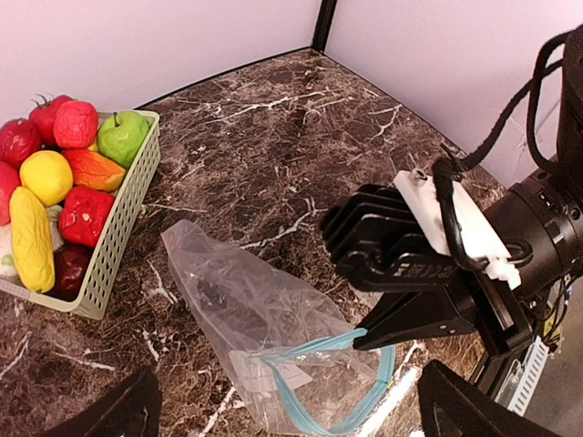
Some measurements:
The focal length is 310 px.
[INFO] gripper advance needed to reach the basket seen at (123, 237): 257mm
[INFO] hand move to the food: 264mm to the left, then 19mm up, then 220mm forward
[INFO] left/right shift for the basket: 207mm to the left
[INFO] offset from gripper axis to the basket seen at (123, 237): 207mm to the left, then 79mm down
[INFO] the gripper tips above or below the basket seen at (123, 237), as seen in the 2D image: below
